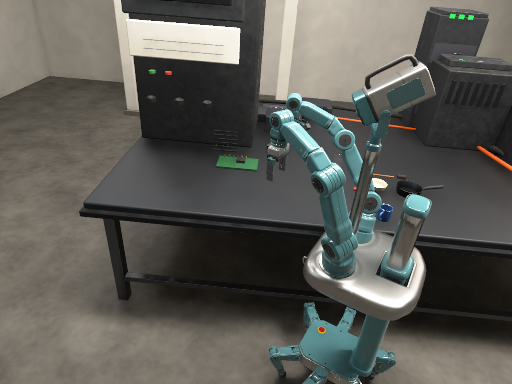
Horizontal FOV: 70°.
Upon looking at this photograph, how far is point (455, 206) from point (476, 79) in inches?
43.70

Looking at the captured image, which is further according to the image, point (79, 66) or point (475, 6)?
point (79, 66)

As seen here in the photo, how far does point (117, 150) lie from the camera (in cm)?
446.3

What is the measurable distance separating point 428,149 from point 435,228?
115.6 centimetres

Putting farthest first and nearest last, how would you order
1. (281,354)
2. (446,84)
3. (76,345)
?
(446,84), (76,345), (281,354)

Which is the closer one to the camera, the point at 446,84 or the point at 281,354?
the point at 281,354

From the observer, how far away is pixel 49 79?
6.723 metres

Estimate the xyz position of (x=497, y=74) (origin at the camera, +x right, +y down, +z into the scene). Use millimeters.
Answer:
(1776, -864, 2681)

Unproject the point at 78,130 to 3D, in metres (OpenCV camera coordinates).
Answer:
(-2.379, -0.824, 4.888)

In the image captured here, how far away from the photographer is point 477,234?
6.604 feet

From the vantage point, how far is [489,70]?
9.048 feet

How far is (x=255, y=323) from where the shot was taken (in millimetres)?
2439

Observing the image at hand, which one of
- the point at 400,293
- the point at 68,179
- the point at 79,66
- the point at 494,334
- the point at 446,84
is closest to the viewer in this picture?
the point at 400,293

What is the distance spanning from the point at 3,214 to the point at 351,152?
10.333 feet

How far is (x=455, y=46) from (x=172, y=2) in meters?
2.265

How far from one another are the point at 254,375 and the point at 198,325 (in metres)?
0.495

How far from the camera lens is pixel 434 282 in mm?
2877

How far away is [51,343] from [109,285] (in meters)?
0.519

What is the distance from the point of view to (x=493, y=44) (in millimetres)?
6052

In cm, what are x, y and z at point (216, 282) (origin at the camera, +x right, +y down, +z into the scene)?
(-26.4, 60.4, 243.3)

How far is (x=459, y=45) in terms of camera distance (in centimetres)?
293.2

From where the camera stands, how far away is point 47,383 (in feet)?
6.603

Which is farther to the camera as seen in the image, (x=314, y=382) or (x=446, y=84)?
(x=446, y=84)
